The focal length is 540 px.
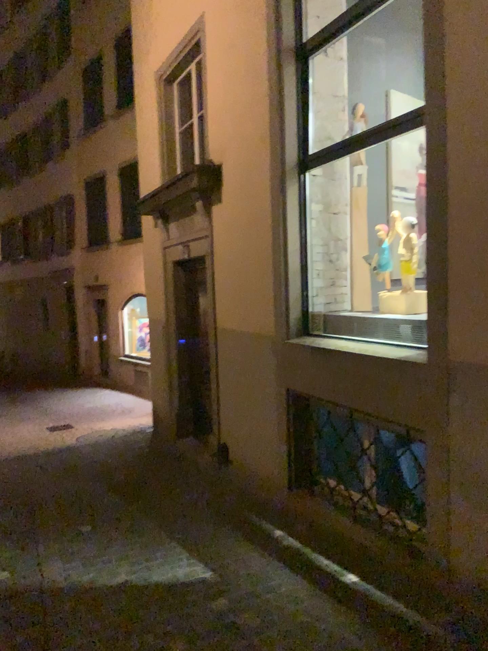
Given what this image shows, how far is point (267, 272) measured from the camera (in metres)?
4.60

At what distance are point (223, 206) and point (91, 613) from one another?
337 cm

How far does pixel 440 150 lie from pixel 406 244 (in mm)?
1158

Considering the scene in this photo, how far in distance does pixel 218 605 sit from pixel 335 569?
76 centimetres

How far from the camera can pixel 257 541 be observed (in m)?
3.75

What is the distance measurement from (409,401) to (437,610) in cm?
106

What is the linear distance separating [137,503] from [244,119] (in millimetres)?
3394

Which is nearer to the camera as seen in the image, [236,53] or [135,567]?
[135,567]

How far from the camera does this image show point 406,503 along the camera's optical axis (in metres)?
3.50

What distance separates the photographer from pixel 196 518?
4.25 meters

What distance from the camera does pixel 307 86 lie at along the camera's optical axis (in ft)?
13.9

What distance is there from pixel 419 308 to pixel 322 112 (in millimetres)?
1919

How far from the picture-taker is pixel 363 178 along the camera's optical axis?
448 centimetres

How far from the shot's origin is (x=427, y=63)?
2793 millimetres

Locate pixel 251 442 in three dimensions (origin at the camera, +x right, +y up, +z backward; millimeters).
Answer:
(80, -1142, -4984)

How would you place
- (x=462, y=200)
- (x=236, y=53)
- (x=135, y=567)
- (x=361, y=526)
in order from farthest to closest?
(x=236, y=53) > (x=361, y=526) > (x=135, y=567) > (x=462, y=200)

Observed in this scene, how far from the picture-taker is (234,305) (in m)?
4.99

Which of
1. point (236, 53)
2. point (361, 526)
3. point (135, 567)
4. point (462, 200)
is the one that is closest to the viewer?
point (462, 200)

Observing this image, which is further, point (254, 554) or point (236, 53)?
point (236, 53)

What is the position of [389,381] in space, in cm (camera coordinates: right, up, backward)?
(87, -38, -323)

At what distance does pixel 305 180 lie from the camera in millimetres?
4371

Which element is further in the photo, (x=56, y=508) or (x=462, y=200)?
(x=56, y=508)

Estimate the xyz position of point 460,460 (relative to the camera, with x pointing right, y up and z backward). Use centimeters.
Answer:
(109, -71, -272)
